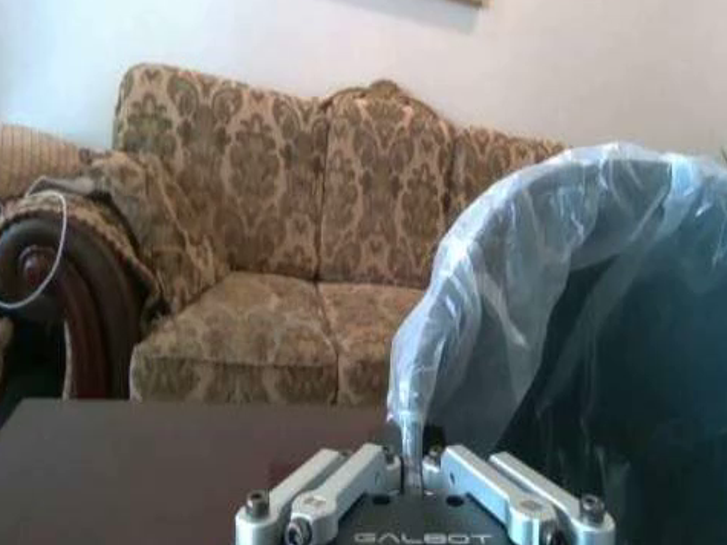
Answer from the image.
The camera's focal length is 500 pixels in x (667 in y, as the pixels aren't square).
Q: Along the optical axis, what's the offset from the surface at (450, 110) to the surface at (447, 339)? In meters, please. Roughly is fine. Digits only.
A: -2.1
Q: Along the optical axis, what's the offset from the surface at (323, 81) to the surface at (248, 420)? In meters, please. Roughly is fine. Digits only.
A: -1.2
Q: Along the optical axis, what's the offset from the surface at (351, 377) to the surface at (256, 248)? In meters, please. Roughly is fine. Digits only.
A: 0.5
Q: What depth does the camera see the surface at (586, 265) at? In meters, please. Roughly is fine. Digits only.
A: 0.3
